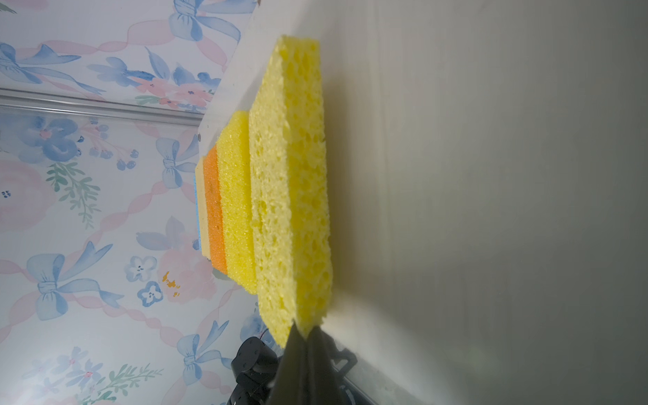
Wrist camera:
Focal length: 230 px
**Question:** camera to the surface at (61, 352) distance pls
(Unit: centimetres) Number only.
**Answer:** 50.1

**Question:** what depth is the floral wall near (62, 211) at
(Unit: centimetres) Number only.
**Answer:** 51.9

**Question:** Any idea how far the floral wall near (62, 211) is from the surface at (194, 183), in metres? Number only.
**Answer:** 0.305

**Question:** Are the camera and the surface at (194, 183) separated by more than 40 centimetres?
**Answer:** yes

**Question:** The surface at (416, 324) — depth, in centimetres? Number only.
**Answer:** 7.6

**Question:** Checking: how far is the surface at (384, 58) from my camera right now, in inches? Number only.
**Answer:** 3.1

